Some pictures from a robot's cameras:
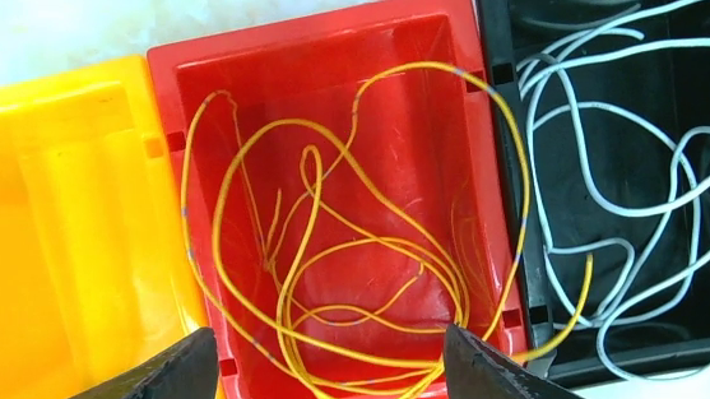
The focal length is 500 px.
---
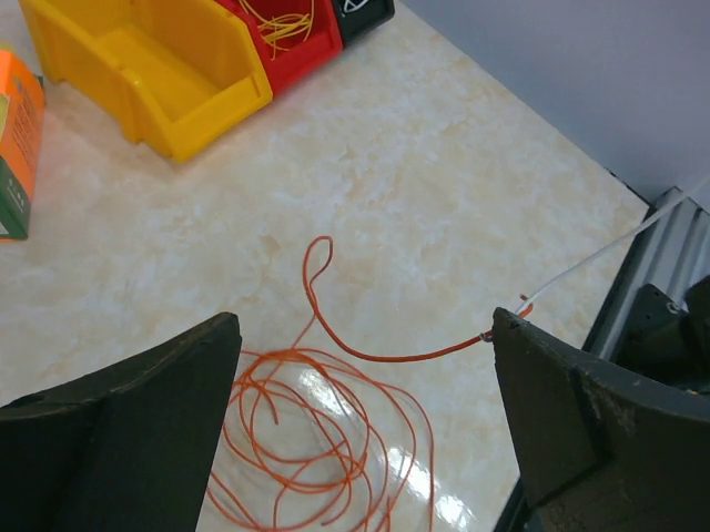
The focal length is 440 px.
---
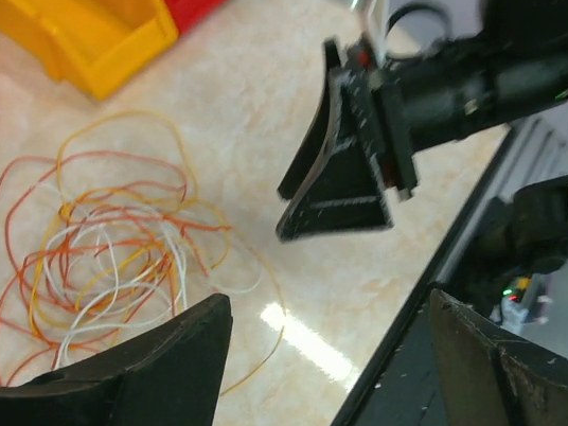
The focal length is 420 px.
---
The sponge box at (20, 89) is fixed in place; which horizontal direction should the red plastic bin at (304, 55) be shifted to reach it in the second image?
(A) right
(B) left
(B)

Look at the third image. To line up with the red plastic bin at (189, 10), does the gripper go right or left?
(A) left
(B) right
(A)

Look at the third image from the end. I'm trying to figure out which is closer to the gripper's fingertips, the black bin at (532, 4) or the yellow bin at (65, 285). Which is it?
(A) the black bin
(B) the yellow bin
(A)

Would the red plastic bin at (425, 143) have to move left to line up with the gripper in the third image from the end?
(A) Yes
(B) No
(A)

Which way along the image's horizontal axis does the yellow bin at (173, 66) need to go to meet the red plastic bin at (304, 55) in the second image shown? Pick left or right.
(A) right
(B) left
(A)

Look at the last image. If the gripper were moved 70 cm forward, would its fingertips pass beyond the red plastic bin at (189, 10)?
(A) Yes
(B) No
(A)

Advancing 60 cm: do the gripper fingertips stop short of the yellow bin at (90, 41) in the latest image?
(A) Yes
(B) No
(B)

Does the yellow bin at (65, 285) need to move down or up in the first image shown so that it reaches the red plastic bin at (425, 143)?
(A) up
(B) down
(A)

